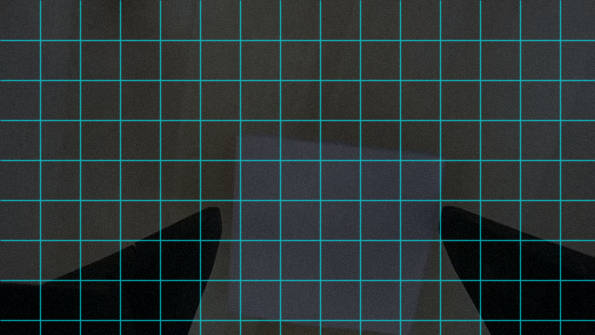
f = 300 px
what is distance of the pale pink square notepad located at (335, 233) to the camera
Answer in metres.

0.109 m.

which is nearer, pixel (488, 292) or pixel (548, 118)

Pixel (488, 292).

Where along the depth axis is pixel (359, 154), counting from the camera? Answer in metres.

0.104 m.

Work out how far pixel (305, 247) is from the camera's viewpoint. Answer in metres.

0.111 m.

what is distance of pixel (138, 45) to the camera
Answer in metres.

0.113 m.

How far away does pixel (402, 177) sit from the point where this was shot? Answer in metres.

0.104 m.

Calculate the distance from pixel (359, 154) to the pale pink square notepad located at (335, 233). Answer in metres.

0.030 m.

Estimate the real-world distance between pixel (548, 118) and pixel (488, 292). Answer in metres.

0.072 m.

